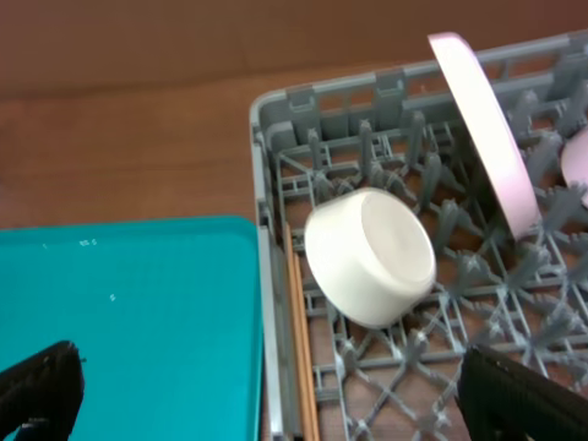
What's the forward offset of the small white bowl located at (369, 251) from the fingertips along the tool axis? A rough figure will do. 19 cm in the pointing direction.
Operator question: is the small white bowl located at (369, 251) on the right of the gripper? yes
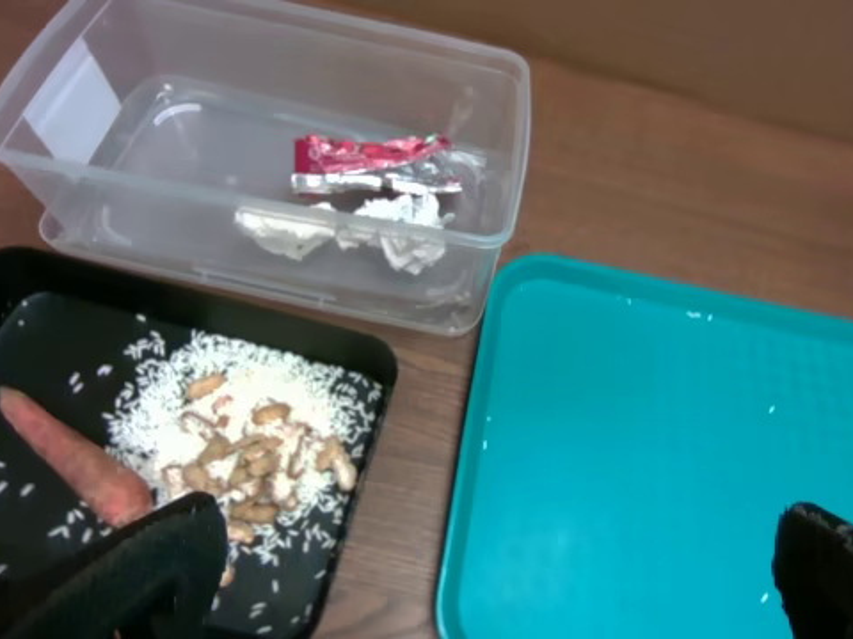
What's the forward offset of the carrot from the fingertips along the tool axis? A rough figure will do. 17 cm in the pointing direction.
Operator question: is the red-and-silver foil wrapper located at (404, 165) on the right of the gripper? no
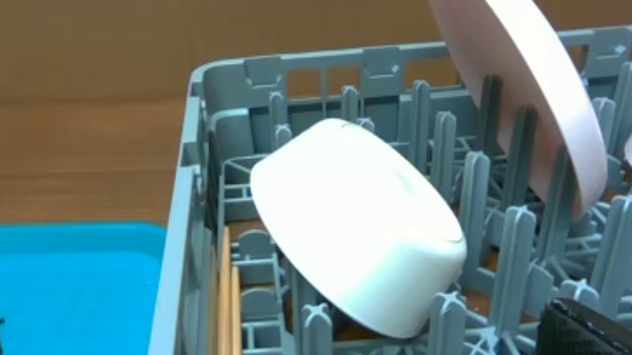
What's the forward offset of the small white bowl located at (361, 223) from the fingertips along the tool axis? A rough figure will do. 13 cm in the pointing direction.
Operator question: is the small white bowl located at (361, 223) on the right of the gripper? yes
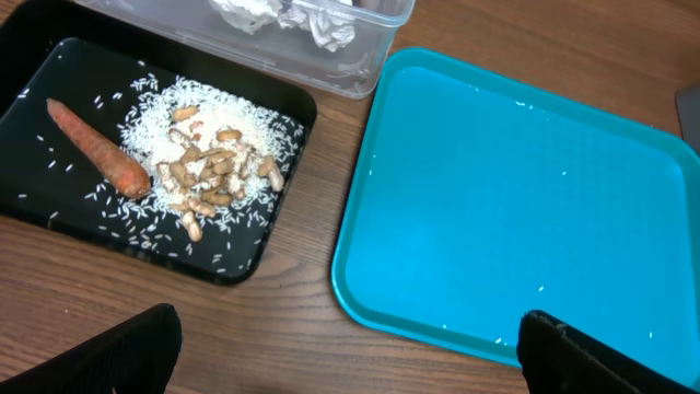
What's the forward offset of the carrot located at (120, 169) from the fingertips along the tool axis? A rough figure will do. 19 cm in the pointing direction.
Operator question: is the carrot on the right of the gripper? no
